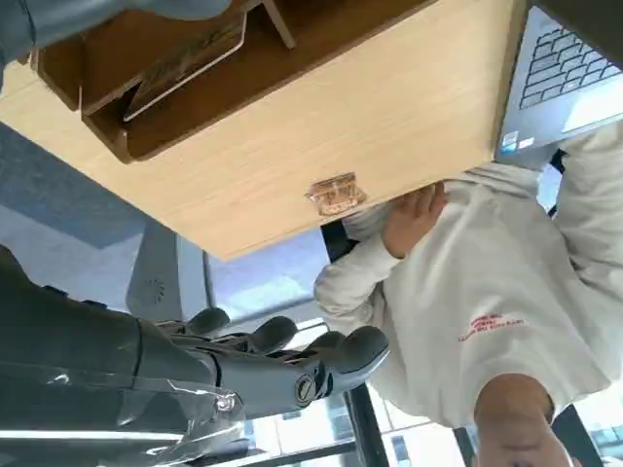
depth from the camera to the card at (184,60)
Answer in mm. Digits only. 173
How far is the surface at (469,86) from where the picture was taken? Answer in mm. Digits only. 445
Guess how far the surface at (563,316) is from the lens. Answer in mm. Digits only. 843
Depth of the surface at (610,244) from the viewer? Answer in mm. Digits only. 844
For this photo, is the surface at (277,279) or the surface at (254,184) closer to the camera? surface at (254,184)
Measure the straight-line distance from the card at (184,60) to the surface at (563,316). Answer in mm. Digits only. 884
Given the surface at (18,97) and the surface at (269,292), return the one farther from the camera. surface at (269,292)
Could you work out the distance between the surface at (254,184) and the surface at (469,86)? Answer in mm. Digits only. 256
